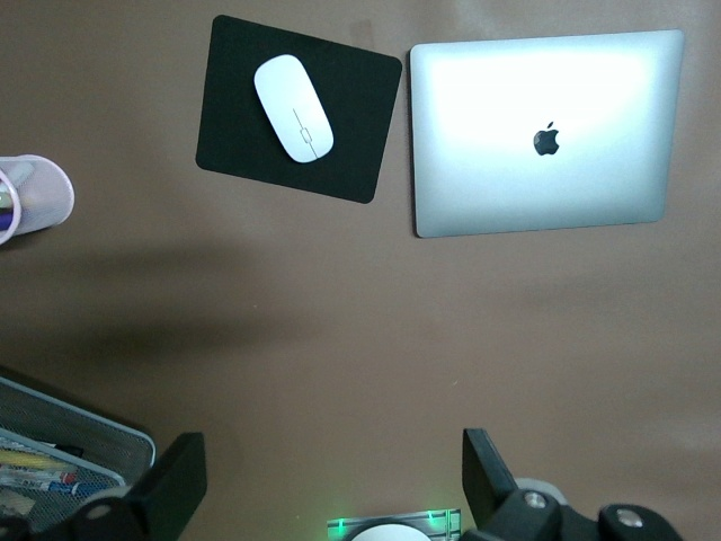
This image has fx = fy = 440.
1. The white mouse at column 284, row 87 is the target. How far do I shift sideways and vertically to align? Use a full sentence.
To face the white mouse at column 284, row 87 head-on, the hand should translate 7.3 cm left and 23.2 cm up.
2. How far ahead along the tool axis is the white mouse at column 284, row 87 from the TCP? Use a full sentence.
The forward offset of the white mouse at column 284, row 87 from the gripper's fingertips along the gripper's pointing direction is 31.2 cm.
